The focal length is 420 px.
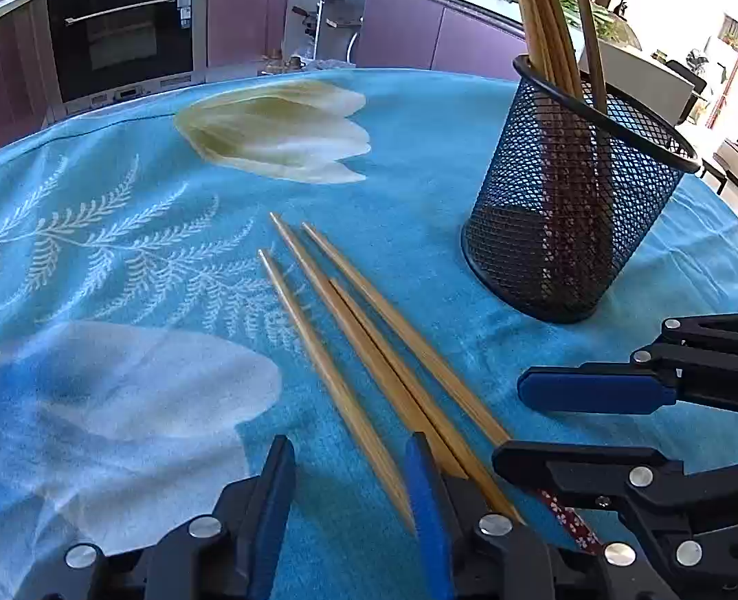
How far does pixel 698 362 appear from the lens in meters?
0.114

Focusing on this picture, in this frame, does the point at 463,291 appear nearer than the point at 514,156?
No

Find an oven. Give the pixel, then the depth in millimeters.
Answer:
[117,32], 1555 millimeters

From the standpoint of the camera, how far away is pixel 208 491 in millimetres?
112

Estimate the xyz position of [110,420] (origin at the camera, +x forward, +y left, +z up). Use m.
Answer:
(0.118, 0.087, -0.039)

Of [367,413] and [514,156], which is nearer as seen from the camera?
[367,413]

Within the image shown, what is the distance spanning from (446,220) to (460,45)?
90.1 cm

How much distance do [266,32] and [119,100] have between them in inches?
35.19

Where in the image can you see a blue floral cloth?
(69, 308)

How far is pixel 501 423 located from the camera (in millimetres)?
146

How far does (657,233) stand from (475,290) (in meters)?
0.199

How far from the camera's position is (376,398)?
14.4 centimetres

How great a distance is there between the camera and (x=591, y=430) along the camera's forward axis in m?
0.150

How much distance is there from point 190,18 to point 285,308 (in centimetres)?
232.2

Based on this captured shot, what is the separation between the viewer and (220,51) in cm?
195.6

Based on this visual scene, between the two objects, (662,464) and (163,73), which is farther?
(163,73)

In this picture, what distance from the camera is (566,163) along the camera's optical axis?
144 mm

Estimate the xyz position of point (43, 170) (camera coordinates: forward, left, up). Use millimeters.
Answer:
(185, 187, 82)

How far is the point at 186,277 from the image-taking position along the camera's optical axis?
0.543ft

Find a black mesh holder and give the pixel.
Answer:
[564, 218]
